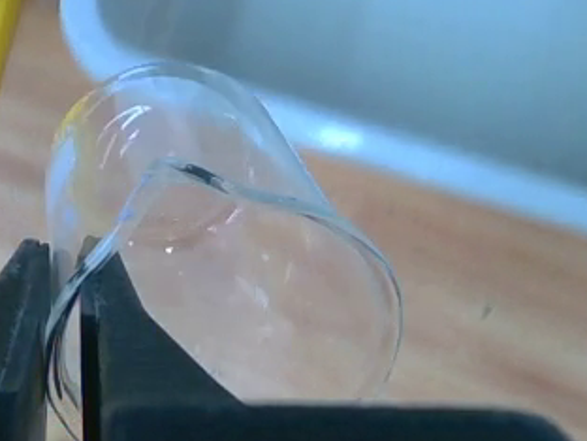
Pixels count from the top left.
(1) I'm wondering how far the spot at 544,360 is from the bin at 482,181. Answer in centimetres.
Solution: 19.0 cm.
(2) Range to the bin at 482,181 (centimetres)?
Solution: 26.8 cm.
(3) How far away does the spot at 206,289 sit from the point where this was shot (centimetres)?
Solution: 22.4 cm.
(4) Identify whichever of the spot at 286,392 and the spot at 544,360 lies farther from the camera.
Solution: The spot at 544,360.
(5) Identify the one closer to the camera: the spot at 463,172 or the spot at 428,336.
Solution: The spot at 463,172.
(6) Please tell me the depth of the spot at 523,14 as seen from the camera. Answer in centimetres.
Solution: 41.4 cm.
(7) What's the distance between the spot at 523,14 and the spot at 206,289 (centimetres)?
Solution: 26.0 cm.
